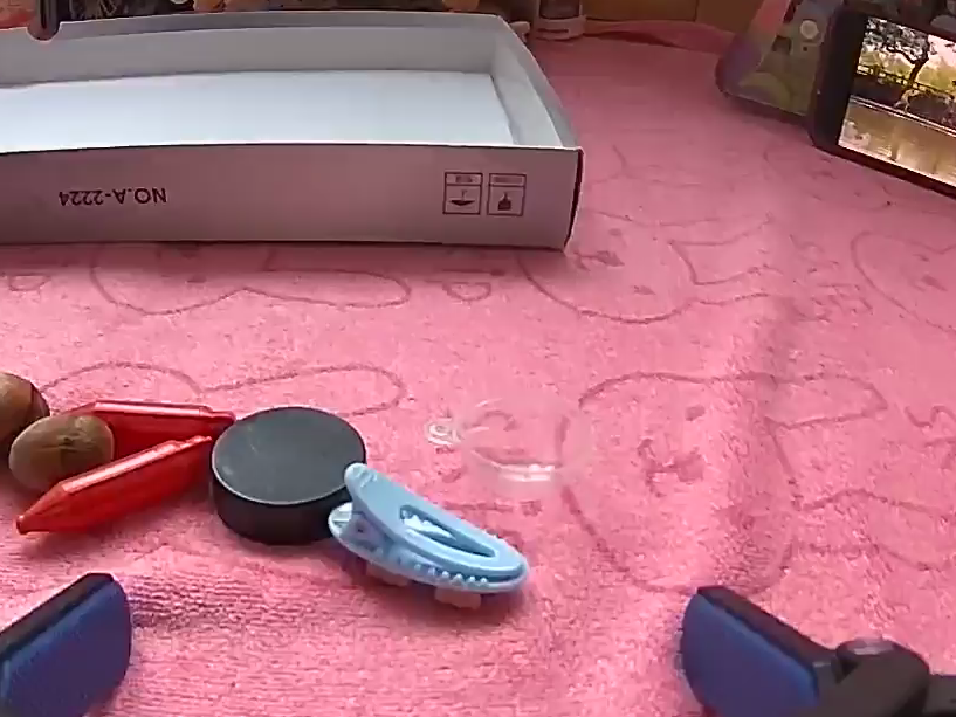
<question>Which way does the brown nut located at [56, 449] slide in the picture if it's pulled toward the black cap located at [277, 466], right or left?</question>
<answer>Right.</answer>
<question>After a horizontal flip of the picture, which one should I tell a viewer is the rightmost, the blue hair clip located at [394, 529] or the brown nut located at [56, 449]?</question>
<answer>The brown nut.</answer>
